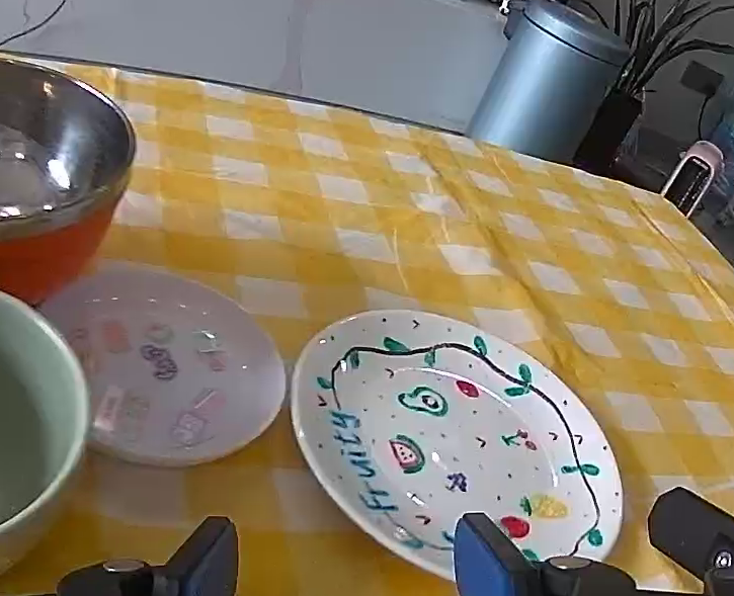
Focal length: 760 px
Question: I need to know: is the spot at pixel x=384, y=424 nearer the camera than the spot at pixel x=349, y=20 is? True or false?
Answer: True.

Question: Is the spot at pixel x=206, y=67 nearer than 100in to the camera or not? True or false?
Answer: True.

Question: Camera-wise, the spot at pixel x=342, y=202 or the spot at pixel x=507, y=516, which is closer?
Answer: The spot at pixel x=507, y=516.

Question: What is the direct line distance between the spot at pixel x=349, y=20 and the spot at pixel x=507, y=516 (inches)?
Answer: Roughly 54.3in.

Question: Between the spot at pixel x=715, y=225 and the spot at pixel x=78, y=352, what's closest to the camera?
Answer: The spot at pixel x=78, y=352.

